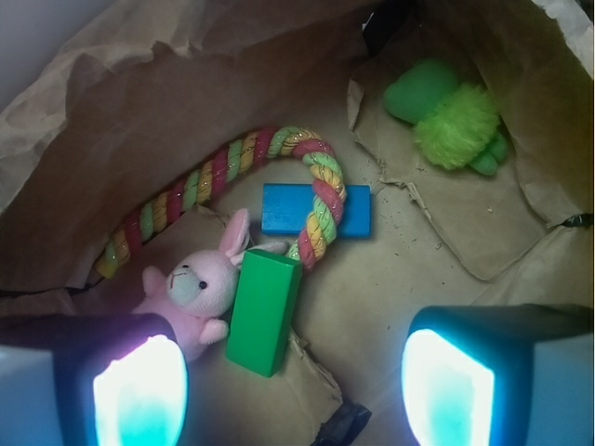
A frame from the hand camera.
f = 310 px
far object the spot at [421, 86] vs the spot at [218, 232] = The spot at [218, 232]
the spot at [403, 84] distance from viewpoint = 169 mm
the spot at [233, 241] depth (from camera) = 178 mm
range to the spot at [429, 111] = 166 mm
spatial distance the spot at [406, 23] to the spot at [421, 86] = 41 mm
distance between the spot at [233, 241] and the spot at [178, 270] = 35 mm
